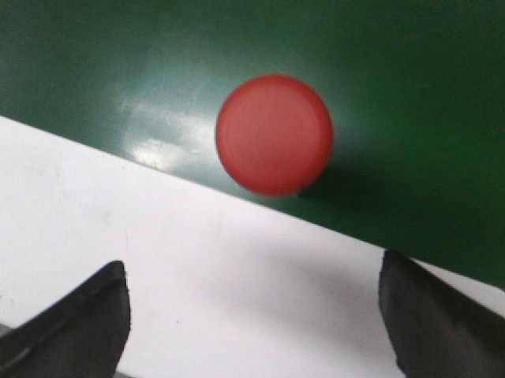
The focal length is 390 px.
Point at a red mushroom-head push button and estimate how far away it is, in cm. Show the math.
Position in the image: (275, 134)
Edge pixels: (274, 74), (274, 196)
Apparent size = 196 − 74 = 122 px
Physical size ≈ 2.8 cm
Distance = focal length × physical size ÷ apparent size = 390 × 2.8 ÷ 122 = 9.0 cm
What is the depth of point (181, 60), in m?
0.20
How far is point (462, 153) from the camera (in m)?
0.19
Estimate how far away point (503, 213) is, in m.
0.18
